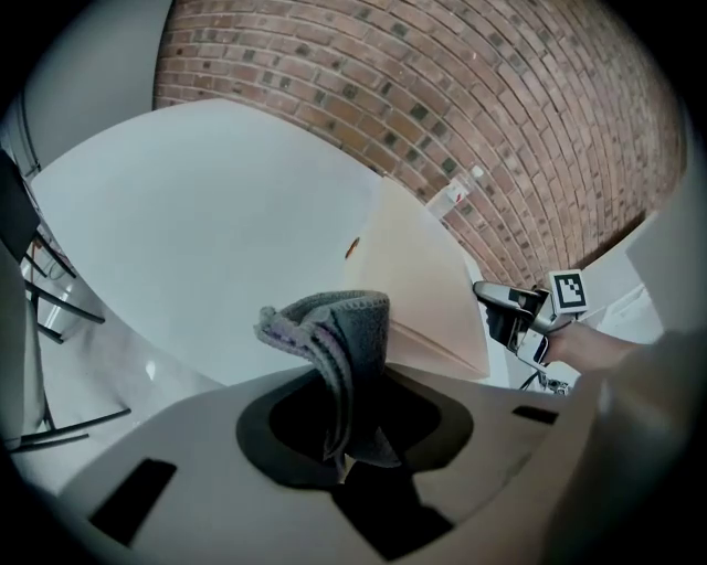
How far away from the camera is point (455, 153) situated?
1.293 ft

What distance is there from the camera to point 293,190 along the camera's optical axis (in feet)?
0.813

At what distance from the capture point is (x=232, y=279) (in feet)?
0.475

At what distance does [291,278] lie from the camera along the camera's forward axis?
17.9 centimetres

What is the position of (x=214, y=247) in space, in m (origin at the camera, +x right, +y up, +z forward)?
(-0.145, 0.038, 0.146)

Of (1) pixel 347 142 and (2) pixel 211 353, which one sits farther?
(1) pixel 347 142

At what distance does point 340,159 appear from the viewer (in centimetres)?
40.6

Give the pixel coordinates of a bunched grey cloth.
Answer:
[338, 332]

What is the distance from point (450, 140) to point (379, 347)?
0.615 meters

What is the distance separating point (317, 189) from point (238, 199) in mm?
145

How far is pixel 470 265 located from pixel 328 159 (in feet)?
1.972

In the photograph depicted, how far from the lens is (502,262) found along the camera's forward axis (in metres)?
0.658

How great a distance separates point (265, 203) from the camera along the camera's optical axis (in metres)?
0.207

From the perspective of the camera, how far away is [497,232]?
556 millimetres

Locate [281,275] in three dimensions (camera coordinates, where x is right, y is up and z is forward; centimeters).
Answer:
(-7.7, 0.8, 17.5)

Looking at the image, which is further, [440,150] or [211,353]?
[440,150]

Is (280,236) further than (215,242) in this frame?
Yes

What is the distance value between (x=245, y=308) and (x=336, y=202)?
0.240 meters
